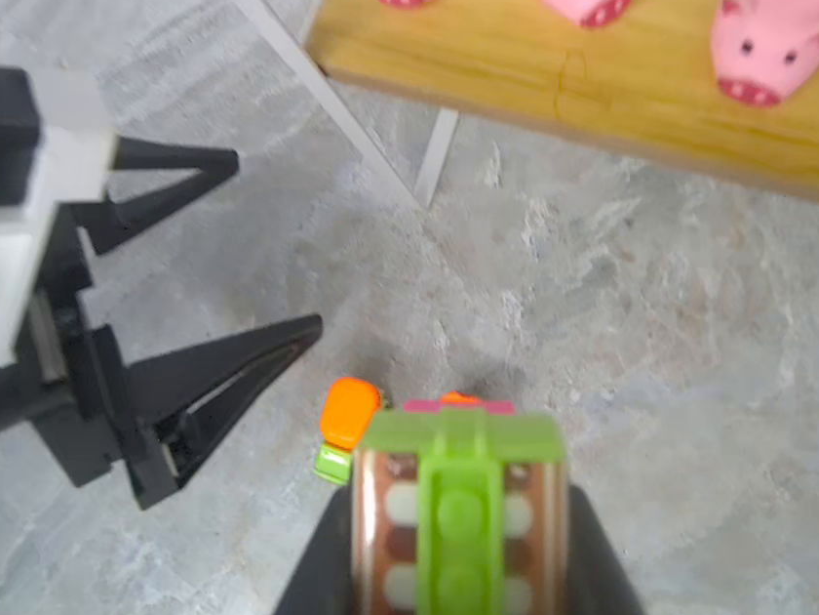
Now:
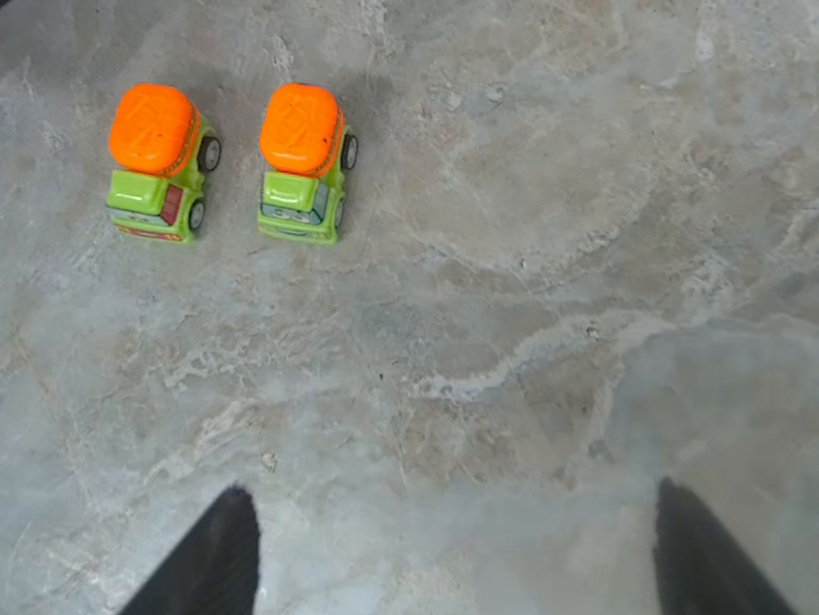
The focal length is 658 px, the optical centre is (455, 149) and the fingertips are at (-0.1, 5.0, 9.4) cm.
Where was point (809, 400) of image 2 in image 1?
out of view
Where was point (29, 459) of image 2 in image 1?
out of view
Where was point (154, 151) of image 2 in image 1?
[352, 434]
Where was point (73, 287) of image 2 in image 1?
[280, 513]
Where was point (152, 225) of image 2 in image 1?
[342, 475]
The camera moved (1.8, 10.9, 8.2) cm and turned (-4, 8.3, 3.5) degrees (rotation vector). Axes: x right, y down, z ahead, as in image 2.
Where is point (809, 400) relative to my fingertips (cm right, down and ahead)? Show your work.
Same point in image 1: out of view, so can't triangulate
Depth by eye ≈ 22.5 cm
Right of the camera ≈ 12.2 cm
Down from the camera ≈ 8.1 cm
Offset = (right, down, depth) − fingertips = (12.2, 8.1, 22.5) − (-0.1, 5.0, 9.4) = (12.3, 3.1, 13.1) cm
Between the fingers? no
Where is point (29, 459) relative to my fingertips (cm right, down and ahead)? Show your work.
Same point in image 1: out of view, so can't triangulate
Depth by eye ≈ 23.6 cm
Right of the camera ≈ -15.2 cm
Down from the camera ≈ 10.4 cm
Offset = (right, down, depth) − fingertips = (-15.2, 10.4, 23.6) − (-0.1, 5.0, 9.4) = (-15.1, 5.4, 14.2) cm
Between the fingers? no
